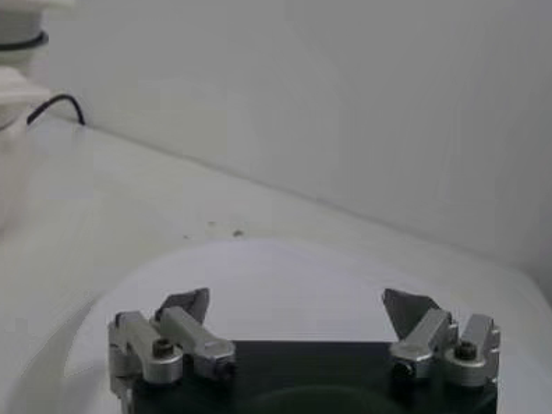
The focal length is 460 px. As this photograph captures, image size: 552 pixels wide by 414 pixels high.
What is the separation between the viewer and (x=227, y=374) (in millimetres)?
143

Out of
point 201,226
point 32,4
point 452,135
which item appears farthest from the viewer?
point 452,135

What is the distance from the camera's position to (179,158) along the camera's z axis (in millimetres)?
615

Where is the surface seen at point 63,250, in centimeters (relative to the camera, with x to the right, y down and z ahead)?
(-17.0, 3.4, 36.6)

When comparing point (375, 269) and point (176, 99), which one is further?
point (176, 99)

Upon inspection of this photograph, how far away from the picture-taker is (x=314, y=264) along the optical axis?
1.338 ft

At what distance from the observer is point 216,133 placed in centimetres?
59.3

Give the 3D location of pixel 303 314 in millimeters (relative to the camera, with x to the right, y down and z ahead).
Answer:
(21, 84, 361)

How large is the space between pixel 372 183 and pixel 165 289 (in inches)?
12.67

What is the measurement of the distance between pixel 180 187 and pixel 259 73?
169 mm

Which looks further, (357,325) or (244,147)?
(244,147)

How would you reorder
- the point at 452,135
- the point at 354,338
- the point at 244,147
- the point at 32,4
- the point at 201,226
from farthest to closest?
the point at 244,147
the point at 452,135
the point at 201,226
the point at 354,338
the point at 32,4

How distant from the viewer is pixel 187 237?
433 mm

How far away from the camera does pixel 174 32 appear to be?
22.20 inches

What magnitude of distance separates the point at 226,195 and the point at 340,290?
206mm

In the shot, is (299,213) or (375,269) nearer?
(375,269)

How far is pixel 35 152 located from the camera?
20.55 inches

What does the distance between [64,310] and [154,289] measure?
0.196 ft

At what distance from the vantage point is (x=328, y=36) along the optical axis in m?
0.52

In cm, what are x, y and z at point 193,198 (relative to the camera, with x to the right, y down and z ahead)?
(-9.3, -1.0, 51.4)

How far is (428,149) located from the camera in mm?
529

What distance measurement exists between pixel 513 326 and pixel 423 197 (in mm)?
177

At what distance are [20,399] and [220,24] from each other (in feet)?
1.47
